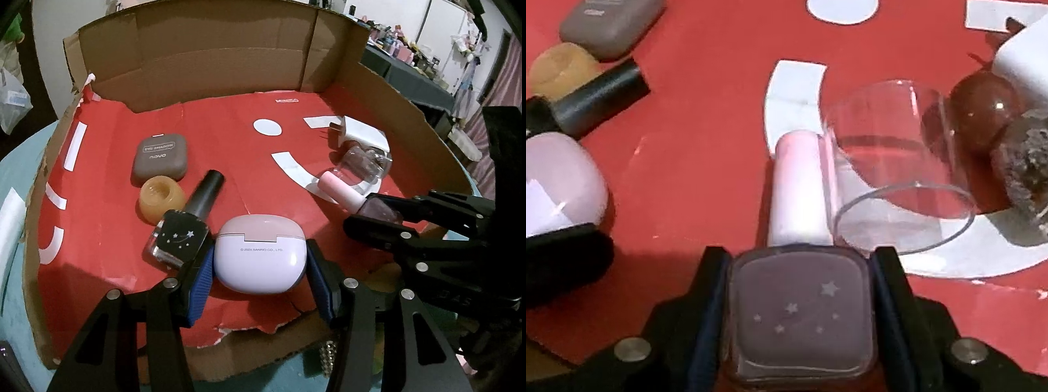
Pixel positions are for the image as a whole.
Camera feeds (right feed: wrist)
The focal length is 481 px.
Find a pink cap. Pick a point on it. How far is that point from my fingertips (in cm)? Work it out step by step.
Where the fingertips would meet: at (801, 271), depth ≈ 12.9 cm
Pink cap: at (797, 187), depth ≈ 13.0 cm
Forward = object depth - fingertip depth = 13.0 - 12.9 = 0.1 cm
Right of the fingertips ≈ -0.1 cm
Down from the fingertips ≈ -2.3 cm
Straight-line distance = sqrt(forward^2 + right^2 + down^2) = sqrt(0.1^2 + (-0.1)^2 + (-2.3)^2) = 2.3 cm
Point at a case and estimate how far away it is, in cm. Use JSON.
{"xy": [542, 195], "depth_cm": 12.7}
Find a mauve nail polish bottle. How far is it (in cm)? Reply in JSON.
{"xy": [797, 321], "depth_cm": 9.9}
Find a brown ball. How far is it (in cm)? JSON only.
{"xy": [988, 105], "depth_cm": 13.7}
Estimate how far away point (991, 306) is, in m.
0.12
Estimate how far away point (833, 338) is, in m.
0.10
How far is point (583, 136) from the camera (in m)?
0.19
